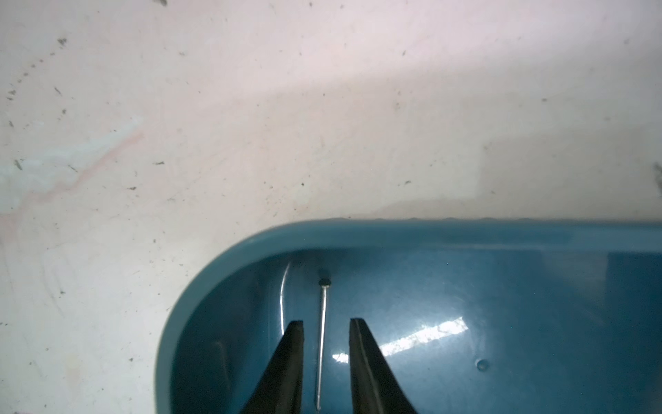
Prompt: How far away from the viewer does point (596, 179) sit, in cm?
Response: 10.3

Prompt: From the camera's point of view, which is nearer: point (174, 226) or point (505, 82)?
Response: point (505, 82)

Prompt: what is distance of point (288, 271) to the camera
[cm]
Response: 12.2

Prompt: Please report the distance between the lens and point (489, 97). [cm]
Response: 10.4

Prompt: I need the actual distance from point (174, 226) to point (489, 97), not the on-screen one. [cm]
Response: 17.2

